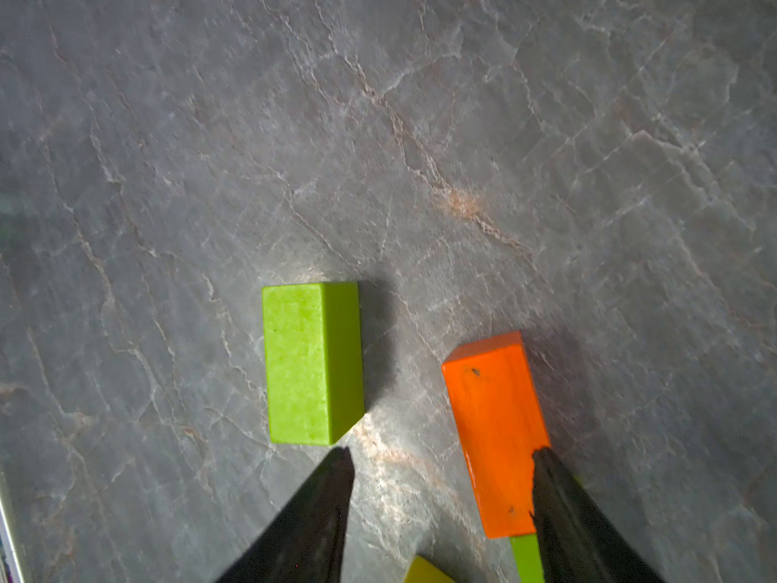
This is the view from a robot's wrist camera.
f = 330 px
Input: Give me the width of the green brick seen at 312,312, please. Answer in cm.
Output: Approximately 3.9 cm
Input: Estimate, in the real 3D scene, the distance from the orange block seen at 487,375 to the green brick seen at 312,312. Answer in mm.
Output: Approximately 70 mm
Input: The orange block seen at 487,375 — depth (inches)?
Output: Approximately 4.5 in
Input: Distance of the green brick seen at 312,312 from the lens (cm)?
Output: Approximately 12.8 cm
